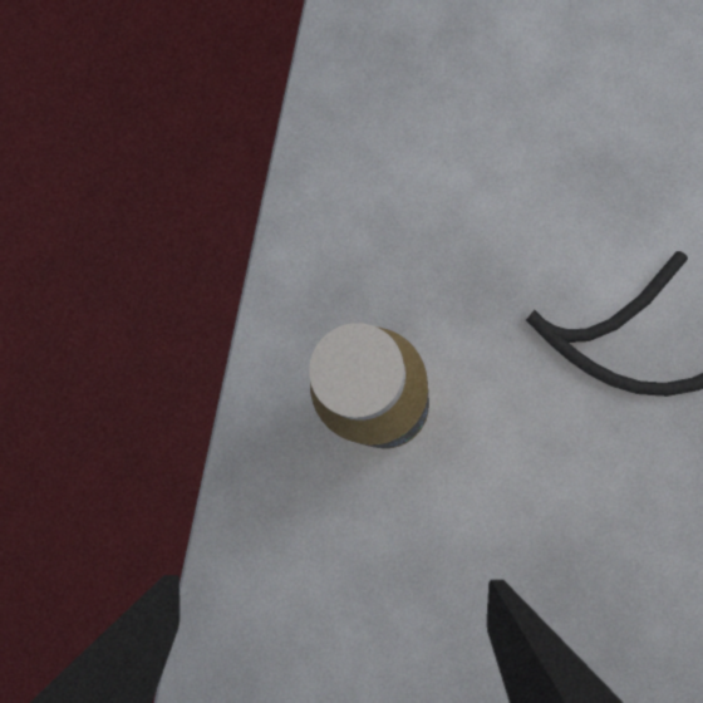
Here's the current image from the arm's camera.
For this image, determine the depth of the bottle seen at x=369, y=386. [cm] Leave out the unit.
19.7
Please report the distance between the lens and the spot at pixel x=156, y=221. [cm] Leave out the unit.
118.8
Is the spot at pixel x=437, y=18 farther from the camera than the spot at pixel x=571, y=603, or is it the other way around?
spot at pixel x=437, y=18
